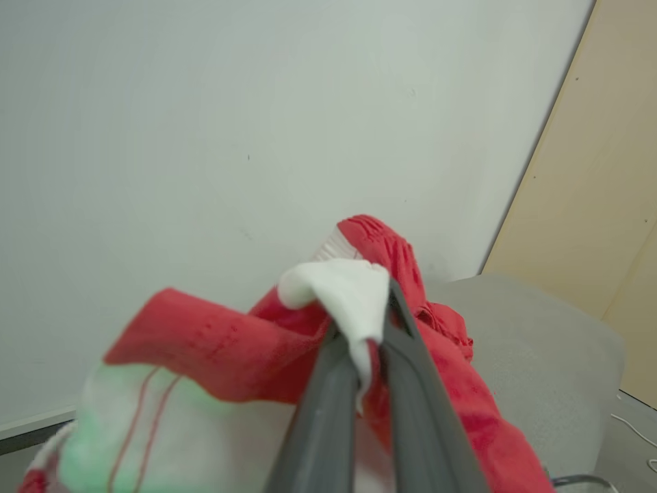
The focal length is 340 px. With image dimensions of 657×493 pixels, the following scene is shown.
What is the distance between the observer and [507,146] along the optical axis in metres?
1.379

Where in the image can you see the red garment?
(219,342)

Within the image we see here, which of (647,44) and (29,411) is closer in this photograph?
(29,411)

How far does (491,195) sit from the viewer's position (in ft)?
4.786

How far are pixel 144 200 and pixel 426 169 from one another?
2.664 ft

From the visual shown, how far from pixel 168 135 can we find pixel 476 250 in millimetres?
1408

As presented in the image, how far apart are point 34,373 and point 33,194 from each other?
31.6 centimetres

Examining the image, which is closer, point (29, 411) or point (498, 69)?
point (29, 411)

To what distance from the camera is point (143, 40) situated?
1.728ft

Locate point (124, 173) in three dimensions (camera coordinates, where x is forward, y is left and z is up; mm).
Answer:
(577, 330, 118)

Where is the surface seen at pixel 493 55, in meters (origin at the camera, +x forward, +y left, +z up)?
(1.071, -0.548, 0.638)

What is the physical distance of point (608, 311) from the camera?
1.250 meters

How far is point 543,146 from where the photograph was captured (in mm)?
1397

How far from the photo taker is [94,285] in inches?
23.96

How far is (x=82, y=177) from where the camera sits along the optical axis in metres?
0.543

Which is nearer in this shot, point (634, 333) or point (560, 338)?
point (560, 338)

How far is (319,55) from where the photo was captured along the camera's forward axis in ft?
2.322

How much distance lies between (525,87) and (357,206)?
95.7cm
